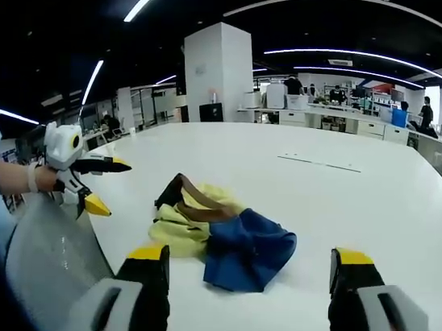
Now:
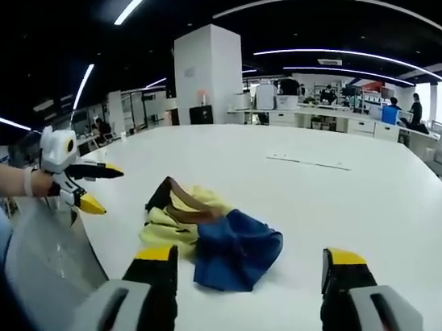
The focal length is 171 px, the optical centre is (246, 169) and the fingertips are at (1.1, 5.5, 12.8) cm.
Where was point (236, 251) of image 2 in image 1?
[248, 251]
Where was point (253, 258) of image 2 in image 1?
[265, 258]
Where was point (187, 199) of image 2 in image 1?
[199, 196]
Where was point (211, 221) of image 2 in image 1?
[223, 220]
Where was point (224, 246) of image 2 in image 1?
[236, 245]
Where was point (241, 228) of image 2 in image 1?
[254, 228]
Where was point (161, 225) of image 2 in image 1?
[171, 223]
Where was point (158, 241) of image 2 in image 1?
[168, 238]
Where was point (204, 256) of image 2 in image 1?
[215, 255]
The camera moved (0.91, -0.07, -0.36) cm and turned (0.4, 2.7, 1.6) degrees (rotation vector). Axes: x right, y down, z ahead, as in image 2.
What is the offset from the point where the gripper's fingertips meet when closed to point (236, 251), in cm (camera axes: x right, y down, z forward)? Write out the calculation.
Match in image 1: (248, 251)
Lens distortion: small
Without the rotation = (248, 251) rotated by (-0.4, -2.7, -1.6) degrees = (242, 253)
Shift in x = 242 − 236 = 6 px, too small to triangulate
Depth by eye ≈ 20.1 cm
Right of the camera ≈ -1.3 cm
Down from the camera ≈ 10.6 cm
From the fingertips = (right, down, depth) − fingertips = (-1.3, 10.6, 20.1) − (1.1, 5.5, 12.8) = (-2.4, 5.1, 7.3) cm
Would closing now pinch that exact spot? no
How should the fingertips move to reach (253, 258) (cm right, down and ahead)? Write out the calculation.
Match in image 1: (265, 258)
Lens distortion: too large to triangulate
Depth by eye ≈ 19.5 cm
Right of the camera ≈ 0.9 cm
Down from the camera ≈ 11.2 cm
From the fingertips = (right, down, depth) − fingertips = (0.9, 11.2, 19.5) − (1.1, 5.5, 12.8) = (-0.2, 5.7, 6.7) cm
Would closing now pinch that exact spot? no
